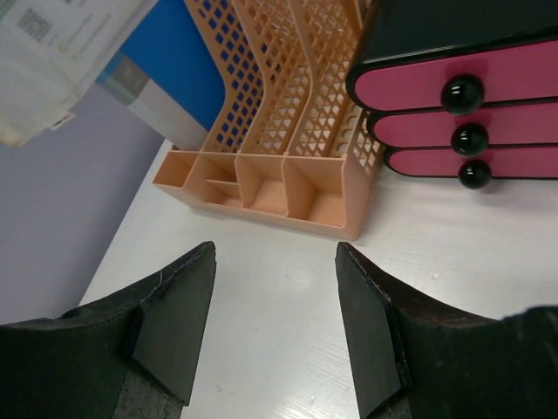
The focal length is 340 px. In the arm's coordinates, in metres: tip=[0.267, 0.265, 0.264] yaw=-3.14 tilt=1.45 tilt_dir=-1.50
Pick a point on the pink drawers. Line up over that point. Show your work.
Pink drawers: at (488, 87)
Where the gripper would land: (415, 345)
Offset right in the picture ≈ 0.117 m
Offset up in the picture ≈ 0.149 m
Picture right, in the arm's axes = (cos(yaw), sin(yaw)) = (cos(-3.14), sin(-3.14)) = (-1.000, -0.002)
Picture up, in the arm's axes = (-sin(yaw), cos(yaw)) = (0.002, -1.000)
Move = offset right · picture right + offset up · picture up = 0.117 · (-1.000, -0.002) + 0.149 · (0.002, -1.000) = (-0.117, -0.149) m
Goal = tip + move = (0.267, 0.265) + (-0.117, -0.149) = (0.150, 0.116) m
Distance to move = √((-0.117)² + (-0.149)²) = 0.189 m
Lined up before the move (within 0.02 m)? 0.189 ≥ 0.02, so no
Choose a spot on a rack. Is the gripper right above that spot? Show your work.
Rack: at (287, 188)
Where the gripper would land: (415, 345)
Offset right in the picture ≈ -0.105 m
Offset up in the picture ≈ 0.181 m
Picture right, in the arm's axes = (cos(yaw), sin(yaw)) = (cos(-3.14), sin(-3.14)) = (-1.000, -0.002)
Picture up, in the arm's axes = (-sin(yaw), cos(yaw)) = (0.002, -1.000)
Move = offset right · picture right + offset up · picture up = -0.105 · (-1.000, -0.002) + 0.181 · (0.002, -1.000) = (0.105, -0.181) m
Goal = tip + move = (0.267, 0.265) + (0.105, -0.181) = (0.372, 0.084) m
Distance to move = √(0.105² + (-0.181)²) = 0.209 m
Lined up (within 0.02 m)? 0.209 ≥ 0.02, so no
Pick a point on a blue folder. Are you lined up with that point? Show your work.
Blue folder: at (187, 61)
Where the gripper would land: (415, 345)
Offset right in the picture ≈ -0.207 m
Offset up in the picture ≈ 0.374 m
Picture right, in the arm's axes = (cos(yaw), sin(yaw)) = (cos(-3.14), sin(-3.14)) = (-1.000, -0.002)
Picture up, in the arm's axes = (-sin(yaw), cos(yaw)) = (0.002, -1.000)
Move = offset right · picture right + offset up · picture up = -0.207 · (-1.000, -0.002) + 0.374 · (0.002, -1.000) = (0.208, -0.374) m
Goal = tip + move = (0.267, 0.265) + (0.208, -0.374) = (0.475, -0.109) m
Distance to move = √(0.208² + (-0.374)²) = 0.428 m
Lined up (within 0.02 m)? 0.428 ≥ 0.02, so no
